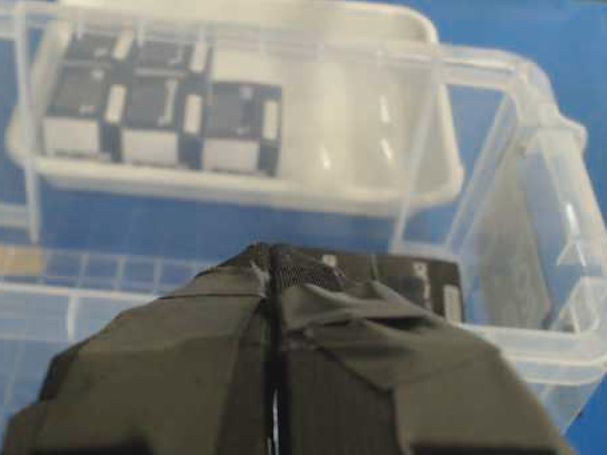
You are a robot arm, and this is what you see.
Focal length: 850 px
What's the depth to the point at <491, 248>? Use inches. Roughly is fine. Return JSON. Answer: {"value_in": 18}
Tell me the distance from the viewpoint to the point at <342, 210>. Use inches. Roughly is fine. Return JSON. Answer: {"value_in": 20}
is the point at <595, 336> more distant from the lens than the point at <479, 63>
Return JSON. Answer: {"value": false}
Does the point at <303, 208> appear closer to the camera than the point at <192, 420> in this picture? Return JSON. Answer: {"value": false}
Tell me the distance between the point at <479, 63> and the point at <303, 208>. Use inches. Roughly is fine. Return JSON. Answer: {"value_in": 5}
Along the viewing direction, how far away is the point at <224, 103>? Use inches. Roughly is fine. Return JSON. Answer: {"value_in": 18}
